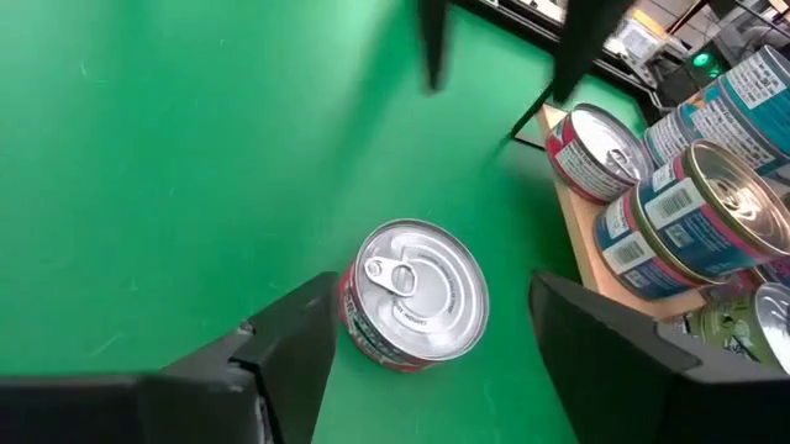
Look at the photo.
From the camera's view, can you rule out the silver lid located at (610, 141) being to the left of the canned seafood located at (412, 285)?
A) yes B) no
A

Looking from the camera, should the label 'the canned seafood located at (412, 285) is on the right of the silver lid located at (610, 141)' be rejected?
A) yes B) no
A

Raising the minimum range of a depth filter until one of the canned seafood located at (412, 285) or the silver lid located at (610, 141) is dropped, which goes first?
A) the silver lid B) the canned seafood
B

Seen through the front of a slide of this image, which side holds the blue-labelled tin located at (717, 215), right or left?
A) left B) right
B

